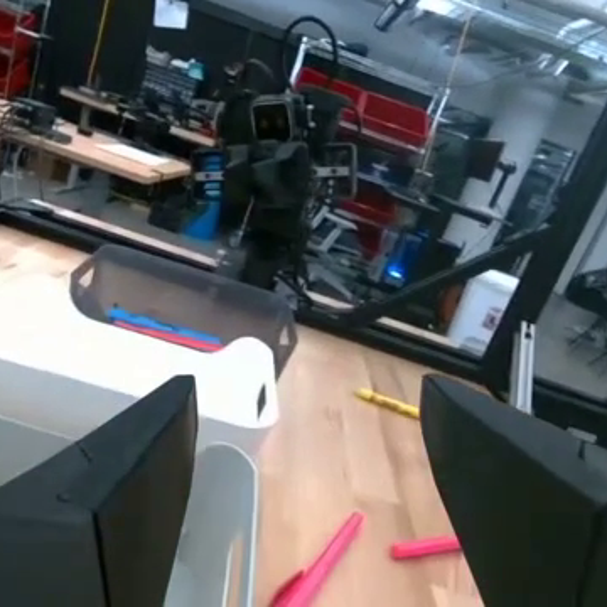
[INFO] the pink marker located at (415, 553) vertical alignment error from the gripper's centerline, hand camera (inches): down: 9.3
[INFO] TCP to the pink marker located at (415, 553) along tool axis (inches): 8.0
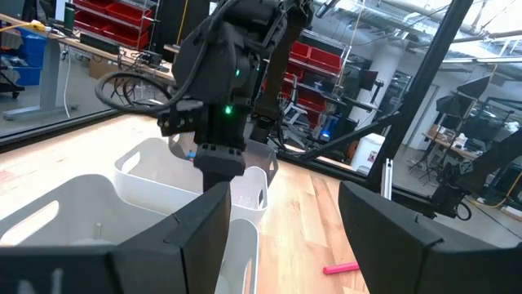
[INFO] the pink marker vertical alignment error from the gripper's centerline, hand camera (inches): down: 9.6
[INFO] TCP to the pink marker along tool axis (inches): 8.5
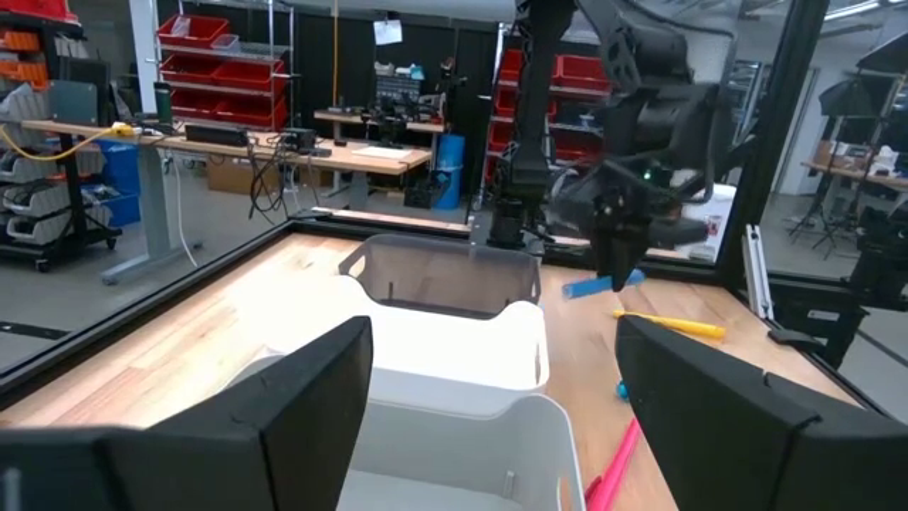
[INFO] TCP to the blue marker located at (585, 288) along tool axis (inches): 15.0
